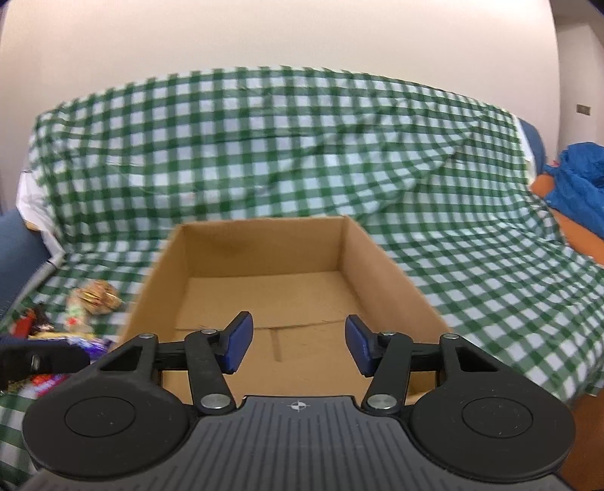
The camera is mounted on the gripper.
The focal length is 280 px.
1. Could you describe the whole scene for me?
An open, empty cardboard box sits on a green and white checked cloth that is draped over what looks like a piece of furniture against a pale wall. A pile of small, colourful packaged items lies to the left of the box, and a bright blue crumpled item rests on something orange at the right. A black gripper with two blue-tipped fingers fills the bottom of the view.
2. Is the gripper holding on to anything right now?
No, nothing
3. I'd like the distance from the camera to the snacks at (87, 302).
14.4 inches
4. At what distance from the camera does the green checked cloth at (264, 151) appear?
26.0 inches
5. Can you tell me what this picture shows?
A black two-fingered gripper with blue-tipped fingers is open in front of an empty cardboard box on a green and white checked cloth.
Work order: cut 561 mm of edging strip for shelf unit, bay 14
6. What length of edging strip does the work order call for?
The work order calls for 561 mm of edging strip.
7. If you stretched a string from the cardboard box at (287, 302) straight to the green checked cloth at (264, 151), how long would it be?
16.0 inches
